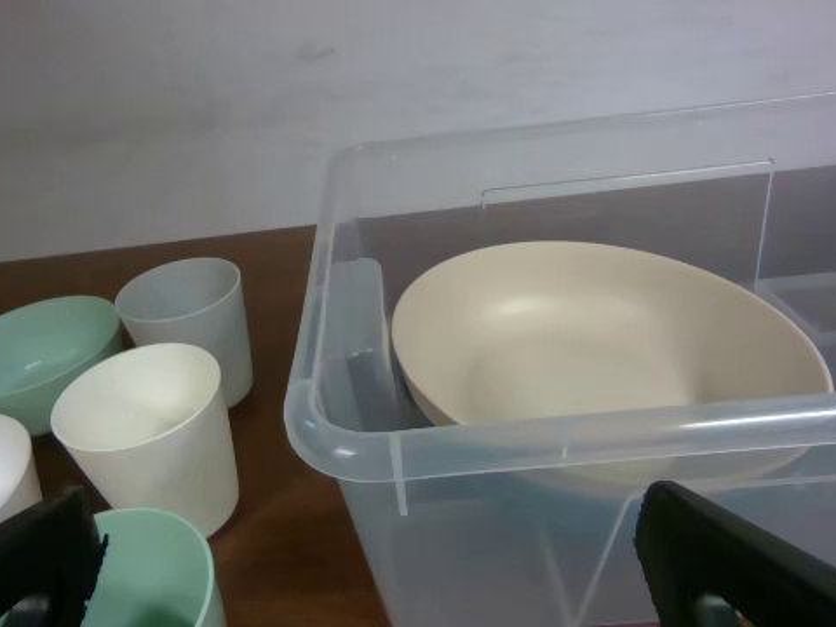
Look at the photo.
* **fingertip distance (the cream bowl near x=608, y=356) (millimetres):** 272
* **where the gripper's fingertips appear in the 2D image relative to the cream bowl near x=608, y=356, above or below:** below
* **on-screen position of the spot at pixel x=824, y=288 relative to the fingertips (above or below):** above
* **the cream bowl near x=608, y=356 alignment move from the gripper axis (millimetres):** right by 137 and down by 95
